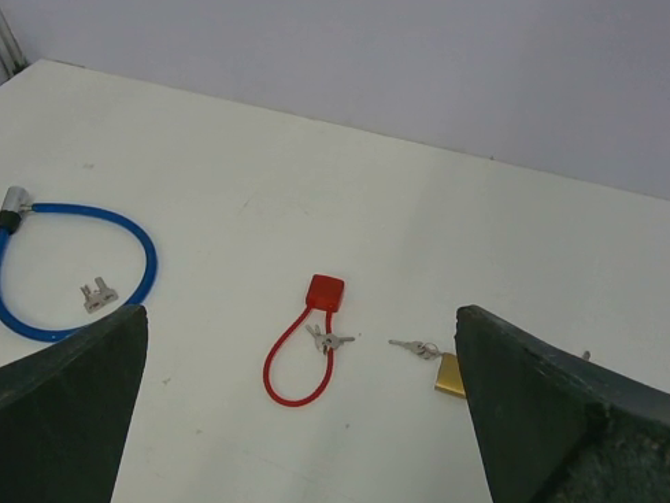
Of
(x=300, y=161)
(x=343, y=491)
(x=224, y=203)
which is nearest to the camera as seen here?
(x=343, y=491)

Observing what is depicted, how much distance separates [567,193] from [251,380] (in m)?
0.43

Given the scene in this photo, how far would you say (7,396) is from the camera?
0.08 meters

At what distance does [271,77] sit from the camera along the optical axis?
0.74 metres

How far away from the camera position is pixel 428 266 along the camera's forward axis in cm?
58.0

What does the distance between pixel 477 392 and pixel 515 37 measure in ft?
1.76

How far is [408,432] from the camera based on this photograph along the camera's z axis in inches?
18.09

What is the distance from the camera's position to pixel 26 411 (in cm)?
8.2

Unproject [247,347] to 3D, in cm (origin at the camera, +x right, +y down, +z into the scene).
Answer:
(-8.5, 9.3, 51.5)

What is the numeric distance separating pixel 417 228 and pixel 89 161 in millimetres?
446

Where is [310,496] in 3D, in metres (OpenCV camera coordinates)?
(-0.020, 0.195, 0.425)

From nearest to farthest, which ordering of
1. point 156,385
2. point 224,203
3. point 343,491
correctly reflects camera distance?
point 343,491
point 156,385
point 224,203

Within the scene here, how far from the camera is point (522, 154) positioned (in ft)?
2.21

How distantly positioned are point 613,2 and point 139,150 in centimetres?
57.8

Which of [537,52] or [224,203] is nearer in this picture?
[537,52]

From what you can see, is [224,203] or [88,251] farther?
[224,203]

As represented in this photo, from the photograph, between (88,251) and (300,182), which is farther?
(300,182)

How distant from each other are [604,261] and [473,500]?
0.30m

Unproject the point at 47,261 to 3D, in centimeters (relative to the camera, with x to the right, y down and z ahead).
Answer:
(-32.8, 1.1, 59.1)

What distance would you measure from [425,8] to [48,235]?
19.83 inches

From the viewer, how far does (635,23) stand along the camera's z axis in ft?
1.72

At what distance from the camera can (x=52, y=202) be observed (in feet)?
2.16

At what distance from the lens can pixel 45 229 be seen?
2.044 ft
